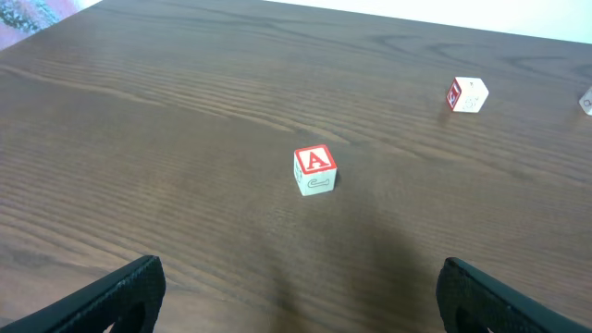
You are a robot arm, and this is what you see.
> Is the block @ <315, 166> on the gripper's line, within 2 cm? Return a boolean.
False
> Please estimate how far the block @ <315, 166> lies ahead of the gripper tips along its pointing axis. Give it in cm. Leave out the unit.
15.6
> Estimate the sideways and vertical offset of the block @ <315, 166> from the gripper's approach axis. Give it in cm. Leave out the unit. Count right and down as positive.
1.5, 3.9
